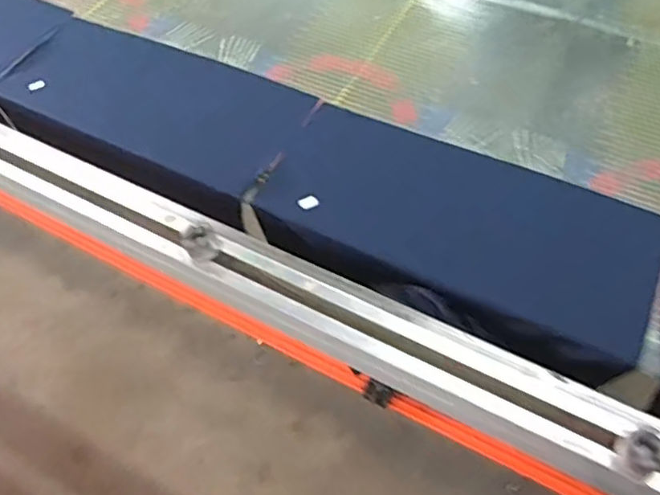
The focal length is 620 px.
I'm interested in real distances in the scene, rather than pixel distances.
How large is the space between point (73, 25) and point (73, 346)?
0.850 metres

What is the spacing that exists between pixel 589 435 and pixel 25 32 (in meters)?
1.023

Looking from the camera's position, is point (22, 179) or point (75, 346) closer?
point (22, 179)

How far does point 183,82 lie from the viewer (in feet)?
3.135

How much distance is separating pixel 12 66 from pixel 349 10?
556mm

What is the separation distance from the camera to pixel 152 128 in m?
0.928

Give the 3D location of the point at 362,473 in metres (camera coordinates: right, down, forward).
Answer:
(0.071, 0.476, 1.391)

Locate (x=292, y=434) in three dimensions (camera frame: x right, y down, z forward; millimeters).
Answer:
(-81, 403, 1423)

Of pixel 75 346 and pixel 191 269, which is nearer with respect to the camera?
pixel 191 269

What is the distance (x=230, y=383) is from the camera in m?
1.480

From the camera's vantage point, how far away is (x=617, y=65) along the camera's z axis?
0.883m

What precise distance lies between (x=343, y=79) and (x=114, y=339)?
0.986m

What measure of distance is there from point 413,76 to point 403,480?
0.880 metres

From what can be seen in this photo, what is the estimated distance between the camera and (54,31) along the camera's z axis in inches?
40.01

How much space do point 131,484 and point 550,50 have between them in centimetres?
119.4

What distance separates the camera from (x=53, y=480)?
1411 millimetres

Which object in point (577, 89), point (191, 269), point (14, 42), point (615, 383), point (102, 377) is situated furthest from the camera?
point (102, 377)

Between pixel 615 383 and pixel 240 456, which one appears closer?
pixel 615 383

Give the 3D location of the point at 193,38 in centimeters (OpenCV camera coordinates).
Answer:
(-22.7, -34.8, 99.2)

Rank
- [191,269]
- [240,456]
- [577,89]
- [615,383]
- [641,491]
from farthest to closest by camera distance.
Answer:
1. [240,456]
2. [577,89]
3. [191,269]
4. [615,383]
5. [641,491]

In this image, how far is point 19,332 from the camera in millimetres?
1609

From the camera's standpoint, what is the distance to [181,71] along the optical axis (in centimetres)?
96.0

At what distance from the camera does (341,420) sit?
1436 mm
